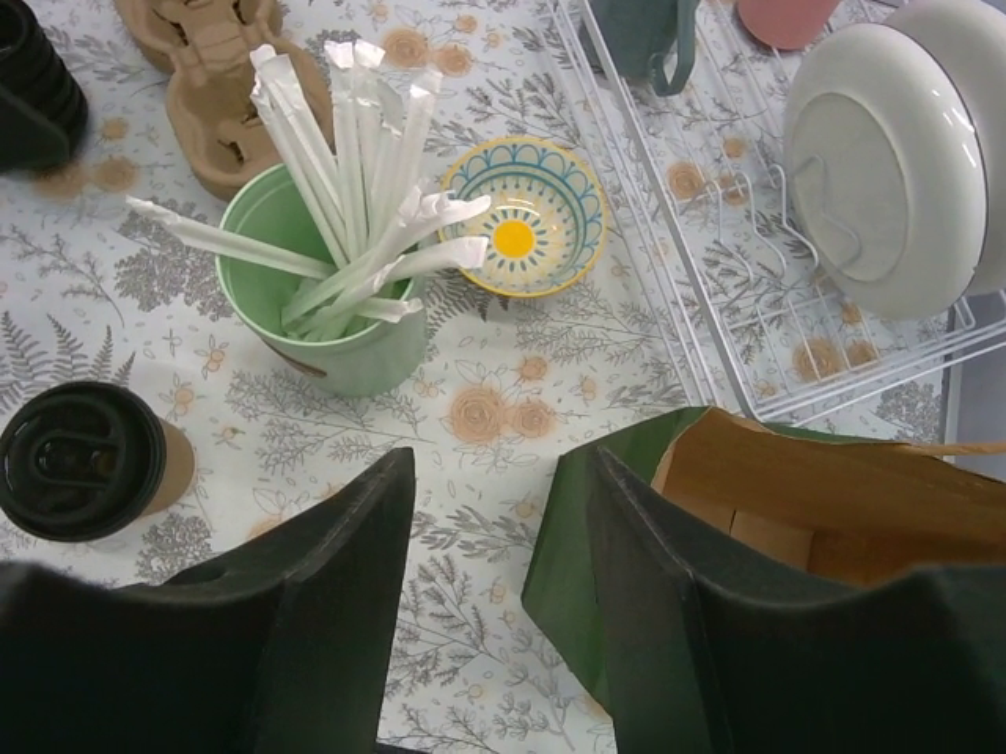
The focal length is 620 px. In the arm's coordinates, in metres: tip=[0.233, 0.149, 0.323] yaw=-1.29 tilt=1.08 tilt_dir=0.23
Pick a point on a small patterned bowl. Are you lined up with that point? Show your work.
Small patterned bowl: pixel (519, 237)
Where the gripper would land if lowered vertically: (465, 497)
Offset right in the picture ≈ 0.039 m
Offset up in the picture ≈ 0.199 m
Picture right, in the arm's axes = (cos(yaw), sin(yaw)) = (cos(-1.29), sin(-1.29)) = (0.277, -0.961)
Picture up, in the arm's axes = (-sin(yaw), cos(yaw)) = (0.961, 0.277)
Move = offset right × picture right + offset up × picture up = 0.039 × (0.277, -0.961) + 0.199 × (0.961, 0.277) = (0.202, 0.018) m
Target = tip + move = (0.233, 0.149) + (0.202, 0.018) = (0.435, 0.167) m
Length of the move = √(0.202² + 0.018²) = 0.203 m
Lined up (within 0.02 m)? 0.203 ≥ 0.02, so no
